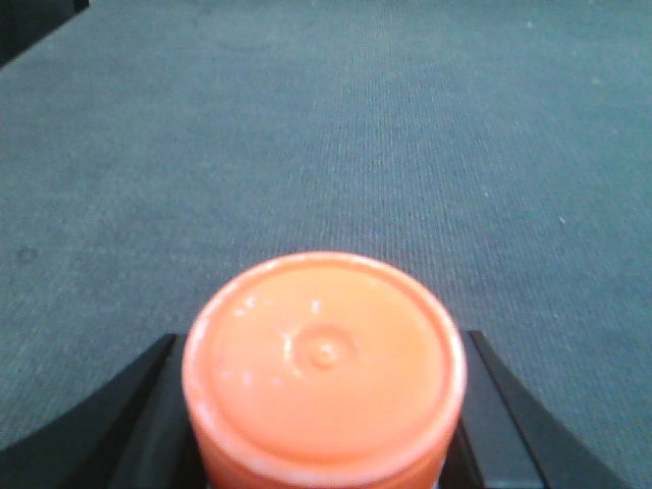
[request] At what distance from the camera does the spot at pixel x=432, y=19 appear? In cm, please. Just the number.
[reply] 44.1
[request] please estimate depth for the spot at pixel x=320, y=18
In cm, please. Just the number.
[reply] 42.1
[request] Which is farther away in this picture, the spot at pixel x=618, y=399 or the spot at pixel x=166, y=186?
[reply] spot at pixel x=166, y=186
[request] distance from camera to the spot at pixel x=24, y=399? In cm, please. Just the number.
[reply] 14.9
